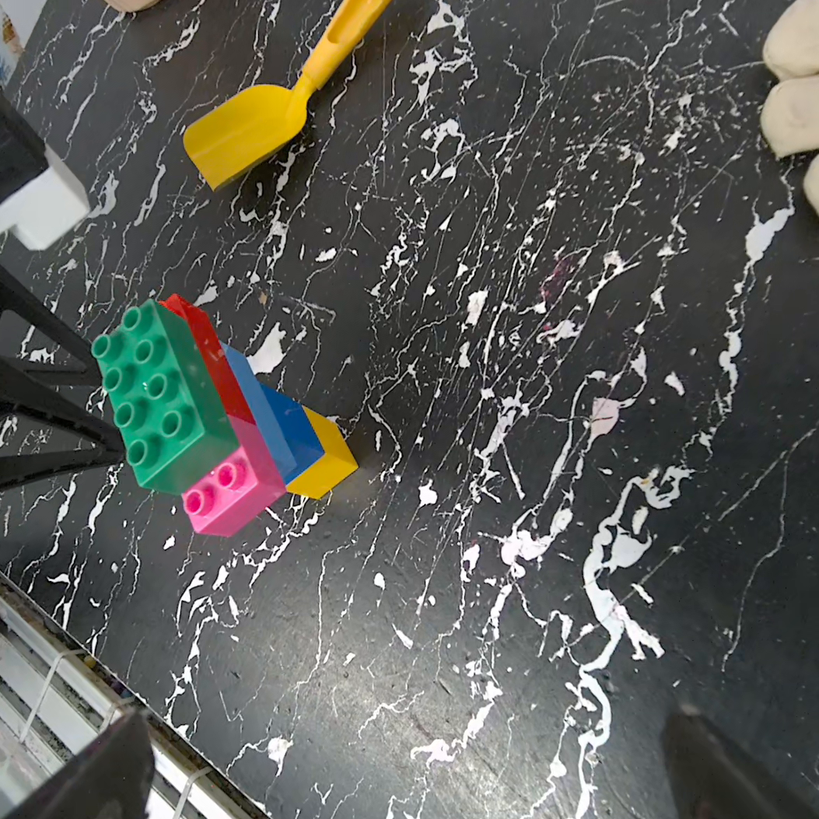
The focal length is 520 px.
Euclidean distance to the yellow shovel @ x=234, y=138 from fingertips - 40.0 centimetres
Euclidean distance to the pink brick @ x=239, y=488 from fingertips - 12.2 centimetres
